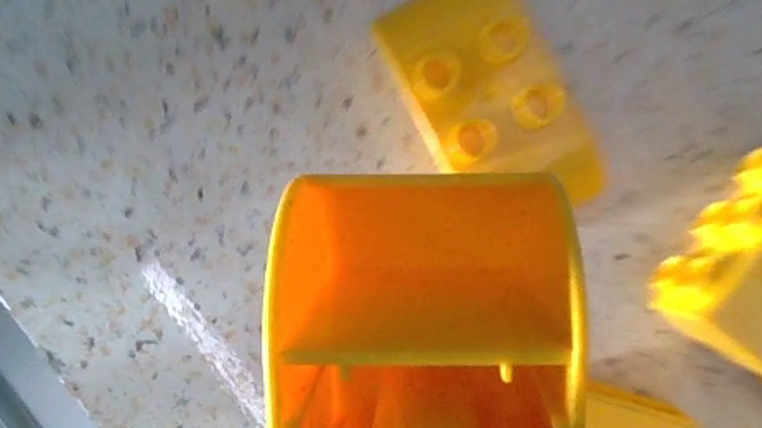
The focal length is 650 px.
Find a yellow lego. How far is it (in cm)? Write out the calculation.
Location: (491, 107)
Endpoints: (422, 138), (559, 69)
Size in the image = √((559 - 422)² + (138 - 69)²) = 153 px
Physical size ≈ 3.3 cm
Distance = focal length · physical size / size in the image = 650 · 3.3 / 153 = 14.0 cm
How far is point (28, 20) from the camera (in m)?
0.166
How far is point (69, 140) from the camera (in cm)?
16.4
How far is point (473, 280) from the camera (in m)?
0.085
